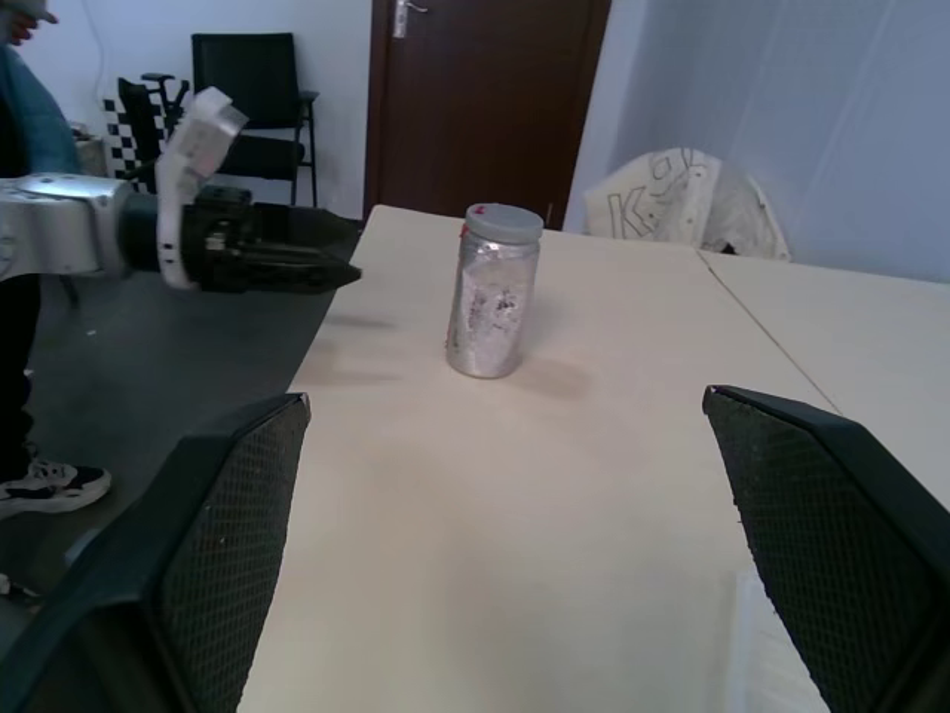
Taking its longest dimension, the jar measures about 12 cm.
The width of the jar is 5 cm.
